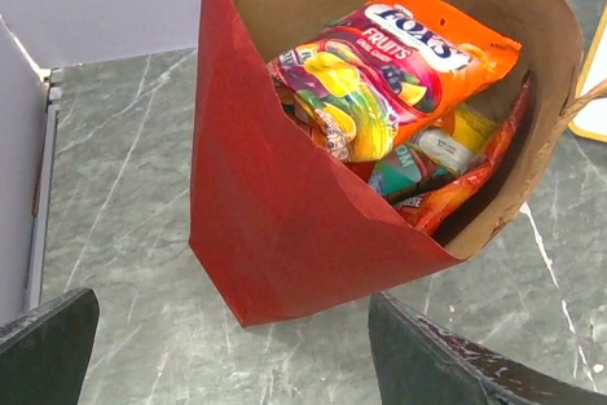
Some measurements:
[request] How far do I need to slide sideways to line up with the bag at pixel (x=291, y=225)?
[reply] right 2.3cm
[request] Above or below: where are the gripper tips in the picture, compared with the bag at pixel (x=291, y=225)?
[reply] below
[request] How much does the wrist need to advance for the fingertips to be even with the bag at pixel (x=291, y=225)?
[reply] 13.2cm
